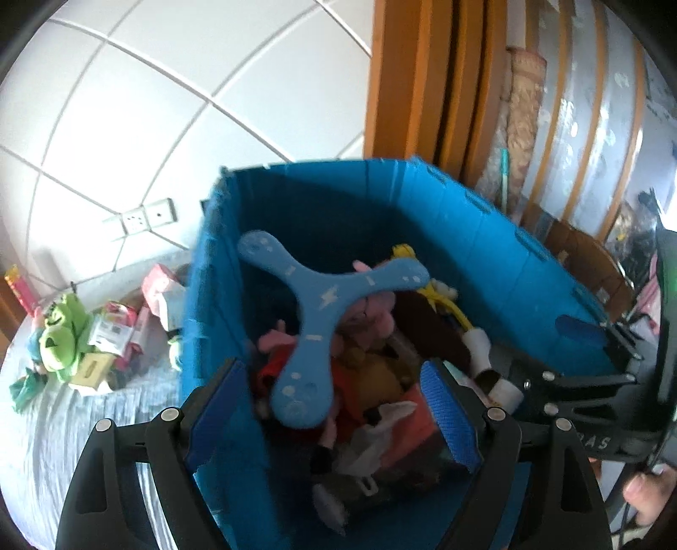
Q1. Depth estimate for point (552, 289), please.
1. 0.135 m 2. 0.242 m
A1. 2.

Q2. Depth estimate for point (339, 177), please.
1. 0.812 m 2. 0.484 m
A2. 2.

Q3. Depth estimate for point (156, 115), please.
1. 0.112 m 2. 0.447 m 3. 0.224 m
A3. 2.

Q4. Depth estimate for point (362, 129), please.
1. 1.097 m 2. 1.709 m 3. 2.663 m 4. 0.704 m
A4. 4.

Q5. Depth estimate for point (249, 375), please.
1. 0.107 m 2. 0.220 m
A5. 2.

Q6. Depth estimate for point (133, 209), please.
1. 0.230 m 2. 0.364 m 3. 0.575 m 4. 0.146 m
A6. 3.

